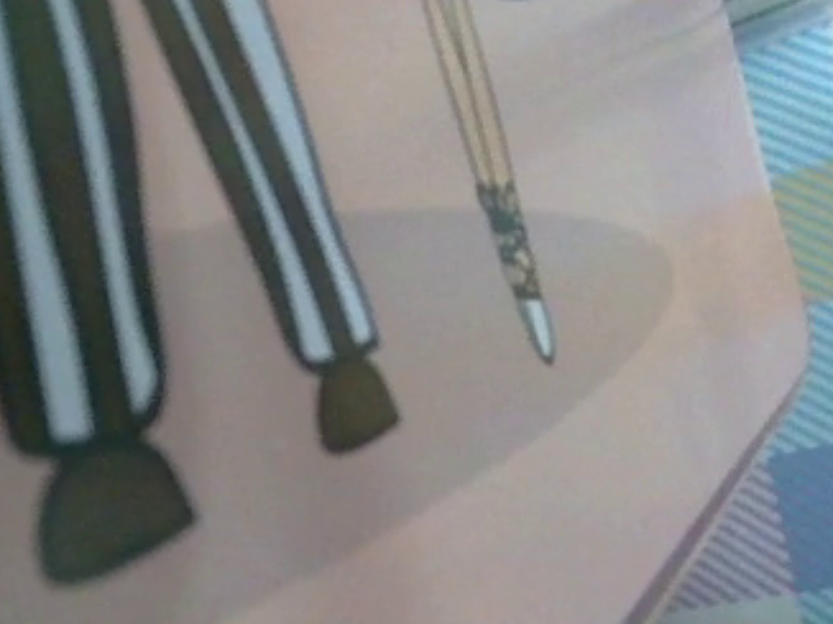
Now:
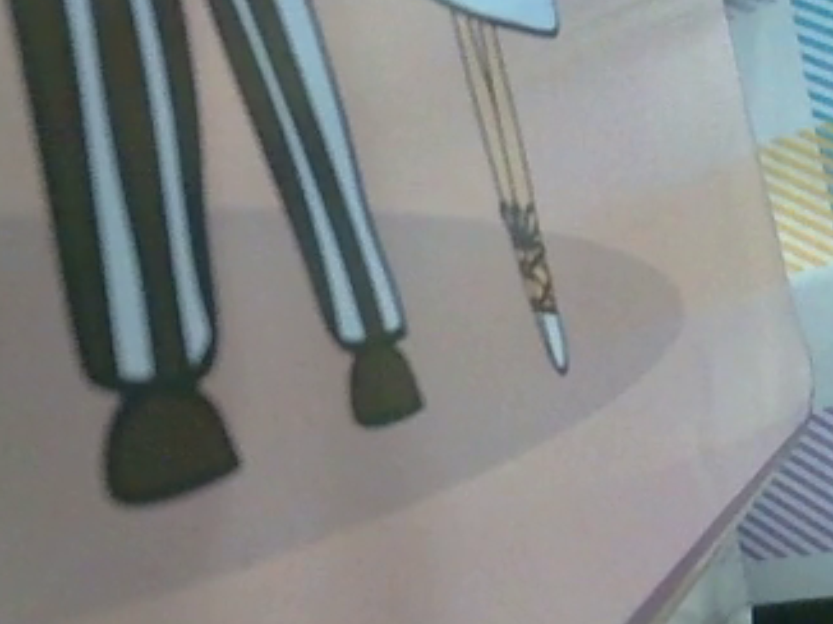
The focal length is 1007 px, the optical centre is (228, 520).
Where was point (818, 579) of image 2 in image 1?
out of view
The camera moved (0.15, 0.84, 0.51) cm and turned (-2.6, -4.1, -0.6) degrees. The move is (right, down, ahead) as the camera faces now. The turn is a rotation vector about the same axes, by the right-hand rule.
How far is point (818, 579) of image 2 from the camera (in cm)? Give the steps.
Match in image 1: out of view, so can't triangulate
Estimated depth ≈ 61.5 cm
